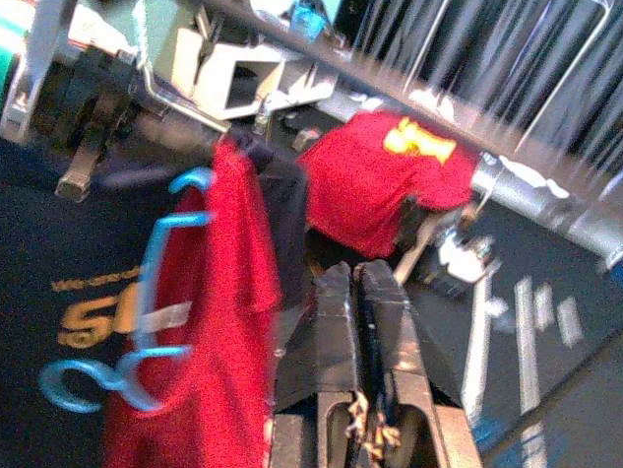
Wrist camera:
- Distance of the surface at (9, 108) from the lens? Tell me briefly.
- 0.188 meters, roughly.
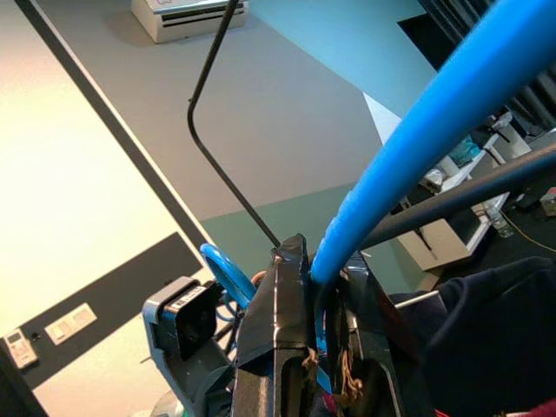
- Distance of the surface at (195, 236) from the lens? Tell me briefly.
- 1.412 meters, roughly.
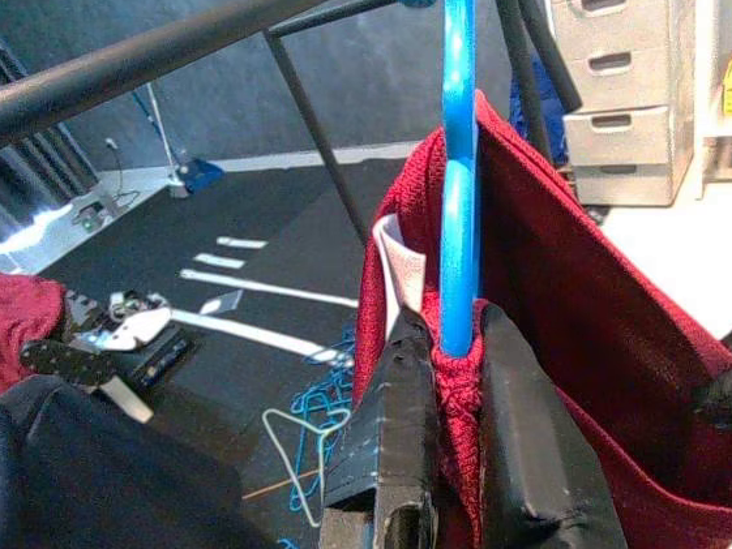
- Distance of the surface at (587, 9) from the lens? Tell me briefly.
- 1.284 meters, roughly.
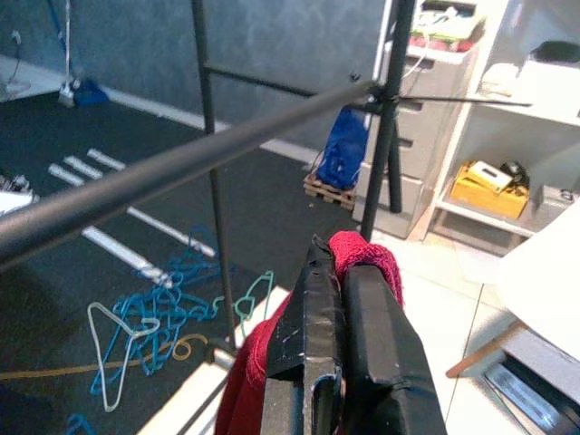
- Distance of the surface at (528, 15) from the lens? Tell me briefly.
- 1.314 meters, roughly.
